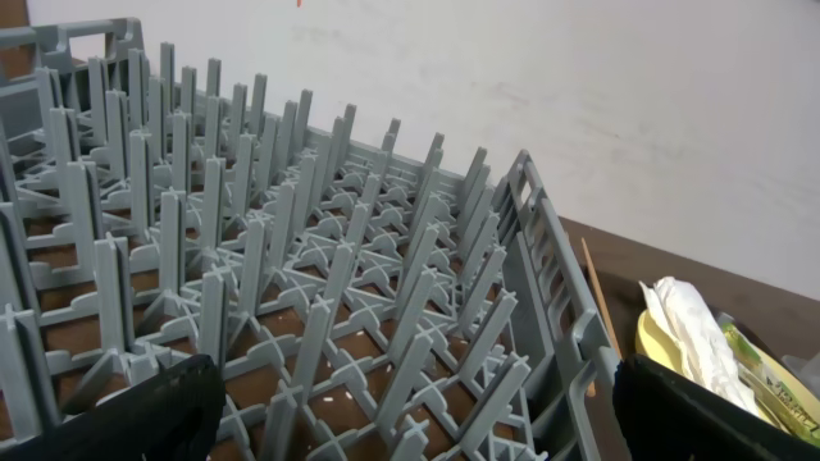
Right now, the yellow plate seen at 656,346 is 40 centimeters from the gripper tips.
